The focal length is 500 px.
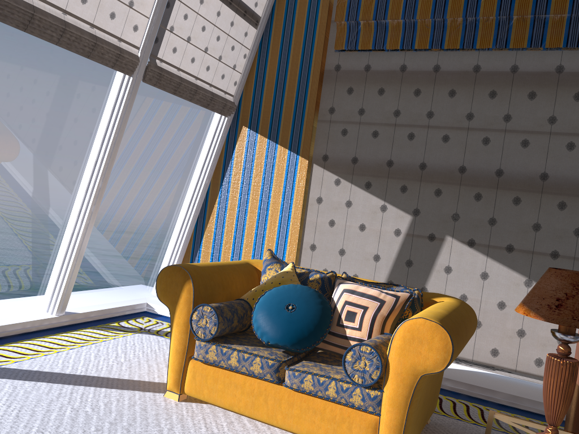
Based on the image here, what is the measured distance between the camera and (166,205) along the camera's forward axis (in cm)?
2967

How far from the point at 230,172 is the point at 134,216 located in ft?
81.2

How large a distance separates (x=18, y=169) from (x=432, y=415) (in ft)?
83.9

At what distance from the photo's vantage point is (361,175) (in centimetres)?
484

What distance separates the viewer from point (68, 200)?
2594cm

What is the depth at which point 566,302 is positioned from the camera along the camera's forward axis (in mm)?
2070

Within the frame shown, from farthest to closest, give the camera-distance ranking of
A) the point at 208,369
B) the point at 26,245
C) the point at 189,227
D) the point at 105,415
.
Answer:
the point at 26,245 > the point at 189,227 > the point at 208,369 > the point at 105,415

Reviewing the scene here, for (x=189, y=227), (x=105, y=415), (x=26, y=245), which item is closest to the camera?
(x=105, y=415)

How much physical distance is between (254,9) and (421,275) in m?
3.11

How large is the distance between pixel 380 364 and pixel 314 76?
3.38 metres

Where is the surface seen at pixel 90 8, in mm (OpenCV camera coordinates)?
(-1472, -1501, 3513)

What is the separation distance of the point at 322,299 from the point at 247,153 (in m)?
2.73

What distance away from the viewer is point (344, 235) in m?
4.89

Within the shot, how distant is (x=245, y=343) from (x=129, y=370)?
1.03 m

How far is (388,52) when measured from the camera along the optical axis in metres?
4.78

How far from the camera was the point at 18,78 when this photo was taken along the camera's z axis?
77.9 ft

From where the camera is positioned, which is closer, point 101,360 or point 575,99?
point 101,360

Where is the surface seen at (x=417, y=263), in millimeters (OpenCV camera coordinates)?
(1069, 373, 4593)

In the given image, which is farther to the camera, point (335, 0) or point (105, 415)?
point (335, 0)

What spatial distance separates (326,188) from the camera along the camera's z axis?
4986mm

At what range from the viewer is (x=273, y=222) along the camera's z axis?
5177 mm

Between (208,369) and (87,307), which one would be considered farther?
(87,307)

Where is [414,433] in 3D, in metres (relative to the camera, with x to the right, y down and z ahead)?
(0.60, 1.11, 2.62)
